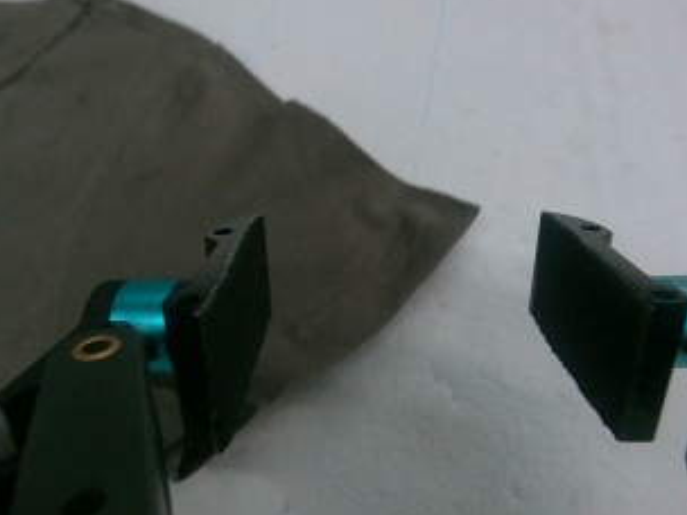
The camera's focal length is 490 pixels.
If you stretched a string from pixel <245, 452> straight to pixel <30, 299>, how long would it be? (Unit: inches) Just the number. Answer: 3.2
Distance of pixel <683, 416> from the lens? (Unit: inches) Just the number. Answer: 4.6
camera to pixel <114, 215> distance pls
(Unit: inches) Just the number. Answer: 6.2
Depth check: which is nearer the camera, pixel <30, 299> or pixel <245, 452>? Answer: pixel <245, 452>
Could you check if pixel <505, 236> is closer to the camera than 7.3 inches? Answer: Yep
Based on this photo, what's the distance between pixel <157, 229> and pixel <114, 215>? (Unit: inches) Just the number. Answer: 0.6
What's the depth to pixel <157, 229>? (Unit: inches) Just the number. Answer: 6.1
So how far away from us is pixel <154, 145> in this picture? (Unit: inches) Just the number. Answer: 6.7
